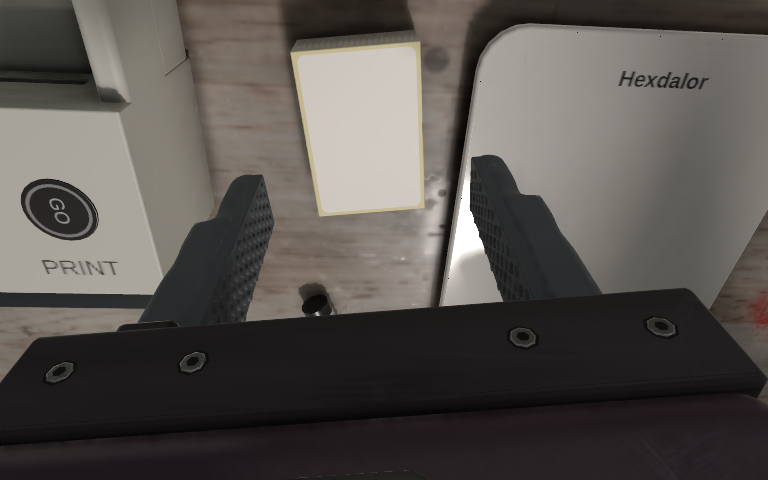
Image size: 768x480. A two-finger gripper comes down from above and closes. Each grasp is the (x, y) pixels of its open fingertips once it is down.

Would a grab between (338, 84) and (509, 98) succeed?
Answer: No

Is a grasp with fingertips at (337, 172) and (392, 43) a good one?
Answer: No

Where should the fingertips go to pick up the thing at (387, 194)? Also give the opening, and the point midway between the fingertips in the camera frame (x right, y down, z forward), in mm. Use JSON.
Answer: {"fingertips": [[286, 129], [442, 116]], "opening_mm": 77, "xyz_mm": [-10, -57, 231]}

